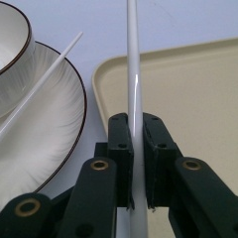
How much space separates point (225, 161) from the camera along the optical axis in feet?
0.600

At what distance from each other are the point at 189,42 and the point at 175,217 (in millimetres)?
248

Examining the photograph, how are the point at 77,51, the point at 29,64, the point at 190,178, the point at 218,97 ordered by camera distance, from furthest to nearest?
1. the point at 77,51
2. the point at 218,97
3. the point at 29,64
4. the point at 190,178

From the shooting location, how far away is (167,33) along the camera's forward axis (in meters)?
0.282

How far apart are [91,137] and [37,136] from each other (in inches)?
1.81

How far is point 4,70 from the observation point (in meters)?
0.129

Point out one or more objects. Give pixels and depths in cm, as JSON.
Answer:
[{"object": "plate", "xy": [50, 149], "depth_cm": 17.1}, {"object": "tray", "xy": [222, 123], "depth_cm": 20.5}]

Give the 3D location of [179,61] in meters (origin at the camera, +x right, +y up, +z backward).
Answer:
(0.070, 0.065, -0.249)

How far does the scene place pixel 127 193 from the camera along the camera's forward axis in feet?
0.256

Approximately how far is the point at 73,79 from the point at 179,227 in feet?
0.501

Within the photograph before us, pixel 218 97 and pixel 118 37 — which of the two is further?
pixel 118 37

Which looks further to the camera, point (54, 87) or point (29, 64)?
point (54, 87)

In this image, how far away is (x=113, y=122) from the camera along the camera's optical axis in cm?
9.6

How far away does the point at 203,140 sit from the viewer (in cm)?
19.2

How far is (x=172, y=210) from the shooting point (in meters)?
0.078

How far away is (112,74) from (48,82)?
66 mm

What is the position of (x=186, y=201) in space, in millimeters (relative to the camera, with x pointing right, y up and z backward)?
(20, -24, -64)

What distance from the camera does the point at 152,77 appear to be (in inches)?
9.11
